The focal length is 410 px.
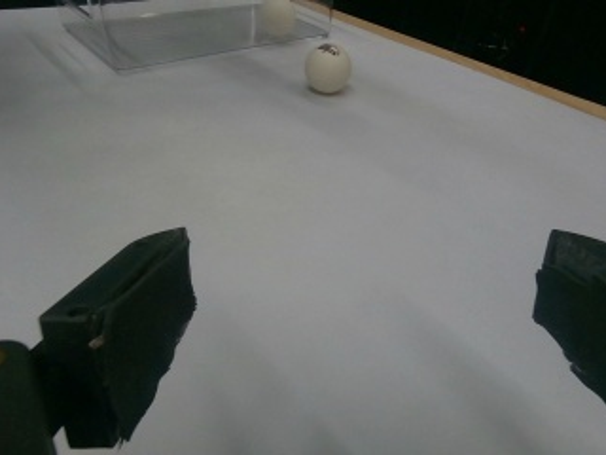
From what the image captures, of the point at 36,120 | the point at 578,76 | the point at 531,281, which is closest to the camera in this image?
the point at 531,281

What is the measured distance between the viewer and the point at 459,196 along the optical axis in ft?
0.825

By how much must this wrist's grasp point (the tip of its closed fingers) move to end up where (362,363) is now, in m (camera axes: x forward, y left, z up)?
(0.049, -0.010, -0.047)

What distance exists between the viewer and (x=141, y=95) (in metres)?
0.336

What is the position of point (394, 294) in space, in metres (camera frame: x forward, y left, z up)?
(0.189, -0.043, -0.031)

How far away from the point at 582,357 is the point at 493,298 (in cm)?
11.9

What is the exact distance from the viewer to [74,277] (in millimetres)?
188

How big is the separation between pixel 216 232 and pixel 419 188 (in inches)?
4.99

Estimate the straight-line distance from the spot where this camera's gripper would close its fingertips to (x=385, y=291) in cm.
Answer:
8.5

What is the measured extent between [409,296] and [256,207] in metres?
0.098

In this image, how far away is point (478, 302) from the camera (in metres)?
0.187

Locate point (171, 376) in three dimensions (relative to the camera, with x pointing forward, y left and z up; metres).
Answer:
(0.154, 0.048, -0.055)

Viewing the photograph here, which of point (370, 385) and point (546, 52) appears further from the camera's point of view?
point (546, 52)

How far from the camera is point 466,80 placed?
1.314 feet

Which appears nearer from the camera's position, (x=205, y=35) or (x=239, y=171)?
(x=239, y=171)

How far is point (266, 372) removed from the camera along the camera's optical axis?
0.157 meters

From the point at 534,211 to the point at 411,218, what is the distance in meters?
0.080

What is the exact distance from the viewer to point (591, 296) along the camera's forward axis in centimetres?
7.2

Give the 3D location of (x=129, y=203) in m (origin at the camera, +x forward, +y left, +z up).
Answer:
(0.231, 0.095, 0.013)

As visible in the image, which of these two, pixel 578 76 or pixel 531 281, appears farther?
pixel 578 76

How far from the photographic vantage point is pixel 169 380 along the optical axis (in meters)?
0.153

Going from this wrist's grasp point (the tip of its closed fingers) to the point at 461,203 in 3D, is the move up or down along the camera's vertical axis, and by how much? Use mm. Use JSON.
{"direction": "up", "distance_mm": 21}

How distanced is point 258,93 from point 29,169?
0.585 ft

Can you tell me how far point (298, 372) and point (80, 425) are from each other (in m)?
0.101

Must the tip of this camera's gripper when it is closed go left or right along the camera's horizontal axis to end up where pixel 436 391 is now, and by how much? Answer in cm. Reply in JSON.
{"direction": "right", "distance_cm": 3.7}

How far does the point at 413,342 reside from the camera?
17.0 centimetres

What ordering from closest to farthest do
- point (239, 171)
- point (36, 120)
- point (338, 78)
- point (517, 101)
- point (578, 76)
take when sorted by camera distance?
point (239, 171)
point (36, 120)
point (338, 78)
point (517, 101)
point (578, 76)
